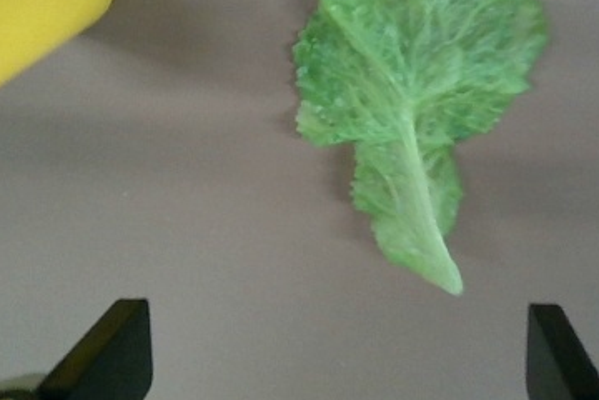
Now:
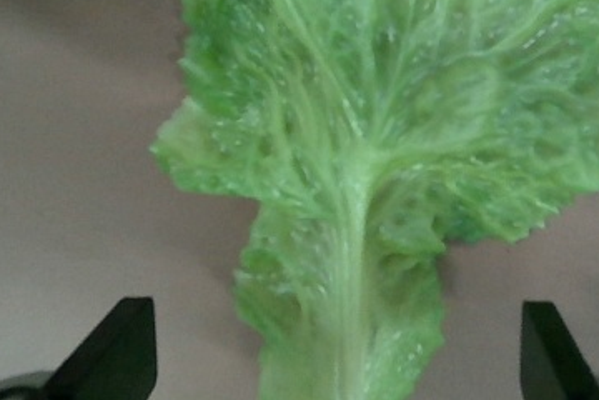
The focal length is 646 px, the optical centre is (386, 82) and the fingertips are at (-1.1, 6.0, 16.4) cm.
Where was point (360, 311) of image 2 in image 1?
[423, 180]
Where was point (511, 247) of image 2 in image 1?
[486, 135]
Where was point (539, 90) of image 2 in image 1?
[480, 52]
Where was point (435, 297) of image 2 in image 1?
[453, 171]
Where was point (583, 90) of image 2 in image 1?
[500, 47]
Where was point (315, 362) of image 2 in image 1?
[407, 213]
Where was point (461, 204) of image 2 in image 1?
[455, 119]
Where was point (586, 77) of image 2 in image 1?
[500, 41]
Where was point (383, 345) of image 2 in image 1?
[435, 199]
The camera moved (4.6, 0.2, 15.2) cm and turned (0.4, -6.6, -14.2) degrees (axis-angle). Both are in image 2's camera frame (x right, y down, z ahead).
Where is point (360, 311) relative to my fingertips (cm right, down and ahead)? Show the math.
Match in image 1: (423, 180)
Lens distortion: small
Corrected for the turn = (423, 180) rotated by (-0.4, 6.6, 14.2) degrees = (472, 201)
Parallax in x = 472 − 360 = 112 px
Pixels from centre = 472 − 386 = 86 px
Depth = (focal length × move right − pixels from centre × move ahead) / parallax = (646 × 4.6 − 86 × 15.2) / 112 = (2971.6 − 1307.2) / 112 = 1664.4 / 112 = 14.9 cm
Right of the camera = (x − centre x) × depth / focal length = (360 − 386) × 14.9 / 646 = -0.6 cm
Down from the camera = (y − centre y) × depth / focal length = (311 − 82) × 14.9 / 646 = 5.3 cm
Offset = (right, down, depth) − fingertips = (-0.6, 5.3, 14.9) − (-1.1, 6.0, 16.4) = (0.5, -0.7, -1.5) cm
Would closing now pinch that exact spot? yes
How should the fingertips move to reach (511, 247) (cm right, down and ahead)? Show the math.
Match in image 1: (486, 135)
Lens distortion: small
Corrected for the turn = (486, 135) rotated by (-0.4, 6.6, 14.2) degrees = (546, 174)
Parallax in y = 174 − 247 = -73 px
Pixels from centre = 174 − 82 = 92 px
Depth = (focal length × move down − pixels from centre × move ahead) / parallax = (646 × 0.2 − 92 × 15.2) / (-73) = (129.2 − 1398.4) / (-73) = -1269.2 / (-73) = 17.4 cm
Right of the camera = (x − centre x) × depth / focal length = (511 − 386) × 17.4 / 646 = 3.4 cm
Down from the camera = (y − centre y) × depth / focal length = (247 − 82) × 17.4 / 646 = 4.4 cm
Offset = (right, down, depth) − fingertips = (3.4, 4.4, 17.4) − (-1.1, 6.0, 16.4) = (4.5, -1.6, 1.0) cm
Would closing now pinch that exact spot? maybe
